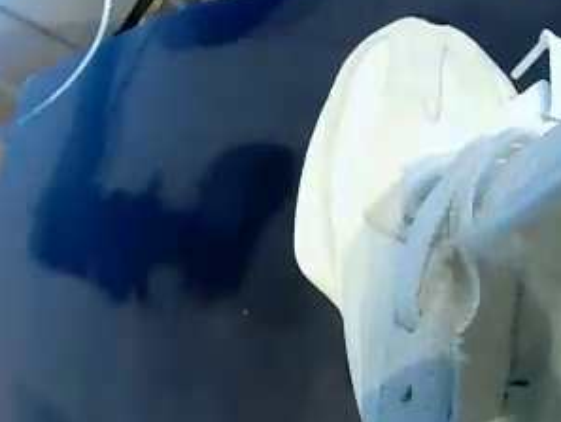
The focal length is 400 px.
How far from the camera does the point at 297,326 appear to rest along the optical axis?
26.2 cm

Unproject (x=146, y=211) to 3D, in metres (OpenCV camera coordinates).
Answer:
(-0.130, -0.004, 0.372)

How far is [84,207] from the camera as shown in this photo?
441 mm

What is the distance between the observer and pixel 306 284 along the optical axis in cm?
26.5

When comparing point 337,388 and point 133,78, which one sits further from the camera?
point 133,78

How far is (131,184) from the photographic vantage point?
1.297ft

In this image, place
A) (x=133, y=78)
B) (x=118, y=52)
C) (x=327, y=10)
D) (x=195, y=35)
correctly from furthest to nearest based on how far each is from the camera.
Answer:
(x=118, y=52), (x=133, y=78), (x=195, y=35), (x=327, y=10)

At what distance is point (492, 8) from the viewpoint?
246 mm

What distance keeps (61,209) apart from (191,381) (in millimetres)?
316

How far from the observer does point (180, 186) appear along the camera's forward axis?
35.3 cm

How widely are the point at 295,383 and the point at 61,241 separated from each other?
37.0 centimetres

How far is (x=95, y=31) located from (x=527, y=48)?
2203 mm

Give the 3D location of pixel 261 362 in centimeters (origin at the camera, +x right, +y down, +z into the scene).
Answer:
(-1.6, 10.5, 27.0)

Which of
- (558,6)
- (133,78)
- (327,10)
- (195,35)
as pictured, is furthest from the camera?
(133,78)

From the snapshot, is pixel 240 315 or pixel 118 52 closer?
pixel 240 315

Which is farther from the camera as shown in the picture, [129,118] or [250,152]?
[129,118]

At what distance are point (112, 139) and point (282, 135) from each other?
9.57 inches

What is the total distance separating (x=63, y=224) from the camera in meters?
0.47

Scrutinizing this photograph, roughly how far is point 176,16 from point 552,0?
39.9cm

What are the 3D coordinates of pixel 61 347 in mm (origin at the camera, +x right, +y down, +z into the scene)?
(-281, 145, 422)

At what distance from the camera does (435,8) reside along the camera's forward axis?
0.27m

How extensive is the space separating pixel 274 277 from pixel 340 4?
235mm

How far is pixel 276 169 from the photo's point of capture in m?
0.30
